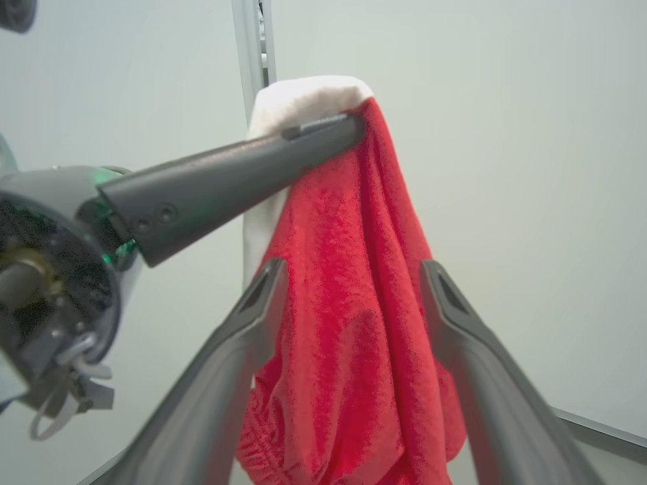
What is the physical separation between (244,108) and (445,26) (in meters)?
0.387

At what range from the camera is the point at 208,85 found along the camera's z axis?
606 millimetres

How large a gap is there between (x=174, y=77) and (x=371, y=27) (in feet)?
1.163

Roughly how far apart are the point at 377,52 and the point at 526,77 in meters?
0.259

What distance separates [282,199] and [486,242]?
0.564m

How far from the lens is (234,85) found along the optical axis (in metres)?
0.641

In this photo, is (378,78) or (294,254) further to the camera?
(378,78)

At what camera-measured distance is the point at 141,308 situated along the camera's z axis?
1.955 feet

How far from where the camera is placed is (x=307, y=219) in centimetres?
13.4

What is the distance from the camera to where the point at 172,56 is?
0.550 metres

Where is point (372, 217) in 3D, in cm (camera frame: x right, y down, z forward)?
(2.0, -1.0, 13.7)

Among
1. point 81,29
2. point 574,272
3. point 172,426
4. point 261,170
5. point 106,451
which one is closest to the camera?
point 172,426

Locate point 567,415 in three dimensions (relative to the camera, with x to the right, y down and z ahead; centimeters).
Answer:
(46.8, 33.2, 59.9)

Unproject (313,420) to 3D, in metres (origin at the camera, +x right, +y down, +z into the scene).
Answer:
(-0.004, 0.077, 0.143)

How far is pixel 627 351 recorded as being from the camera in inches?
20.23

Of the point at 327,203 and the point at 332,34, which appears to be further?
the point at 332,34

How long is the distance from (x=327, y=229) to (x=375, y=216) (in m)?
0.020

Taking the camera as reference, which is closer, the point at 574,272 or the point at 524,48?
the point at 524,48

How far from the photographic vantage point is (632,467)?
559mm

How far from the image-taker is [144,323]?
0.605 m

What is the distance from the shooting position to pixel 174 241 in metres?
0.107

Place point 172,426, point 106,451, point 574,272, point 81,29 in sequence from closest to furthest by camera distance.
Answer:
1. point 172,426
2. point 81,29
3. point 574,272
4. point 106,451

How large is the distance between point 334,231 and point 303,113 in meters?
0.047
